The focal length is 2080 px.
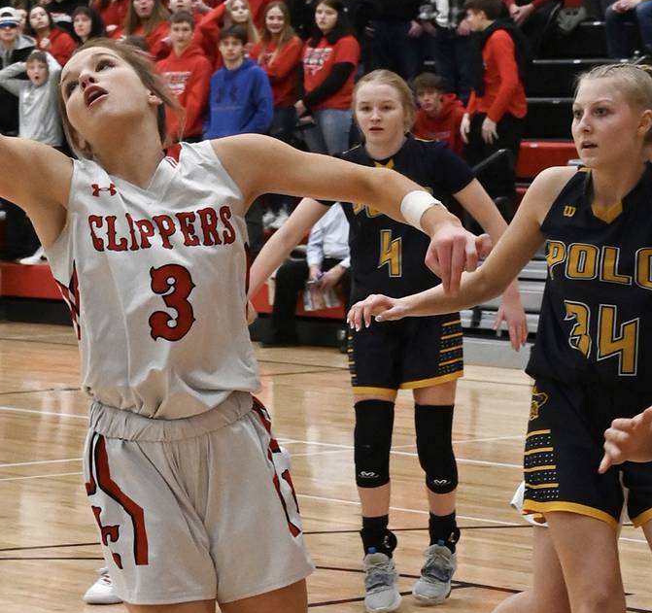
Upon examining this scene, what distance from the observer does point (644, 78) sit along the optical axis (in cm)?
473

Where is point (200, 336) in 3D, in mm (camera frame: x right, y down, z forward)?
(-218, 53, 3622)

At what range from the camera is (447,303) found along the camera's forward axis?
443cm

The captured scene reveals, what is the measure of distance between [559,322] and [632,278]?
0.21 metres

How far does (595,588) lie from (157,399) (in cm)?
133

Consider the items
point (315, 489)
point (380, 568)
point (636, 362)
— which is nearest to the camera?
point (636, 362)

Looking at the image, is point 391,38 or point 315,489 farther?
point 391,38

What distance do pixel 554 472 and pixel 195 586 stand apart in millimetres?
1263

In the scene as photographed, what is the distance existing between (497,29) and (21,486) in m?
7.29

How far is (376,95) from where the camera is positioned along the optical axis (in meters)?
7.13

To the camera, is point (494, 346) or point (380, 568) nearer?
point (380, 568)

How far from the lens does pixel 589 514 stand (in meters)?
4.55

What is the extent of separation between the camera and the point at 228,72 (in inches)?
655

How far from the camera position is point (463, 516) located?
9018 mm

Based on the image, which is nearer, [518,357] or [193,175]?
[193,175]

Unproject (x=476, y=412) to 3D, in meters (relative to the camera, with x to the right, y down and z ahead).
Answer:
(0.90, 0.63, 12.35)

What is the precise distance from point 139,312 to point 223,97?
1319 centimetres

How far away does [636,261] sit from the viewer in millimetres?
4653

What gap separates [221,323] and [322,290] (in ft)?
39.4

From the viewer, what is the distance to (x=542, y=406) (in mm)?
4760

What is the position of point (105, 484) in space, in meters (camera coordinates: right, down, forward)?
(-0.39, 0.31, 3.65)

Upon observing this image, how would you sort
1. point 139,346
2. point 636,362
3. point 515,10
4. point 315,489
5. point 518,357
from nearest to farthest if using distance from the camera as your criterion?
1. point 139,346
2. point 636,362
3. point 315,489
4. point 518,357
5. point 515,10

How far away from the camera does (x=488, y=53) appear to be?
1579 cm
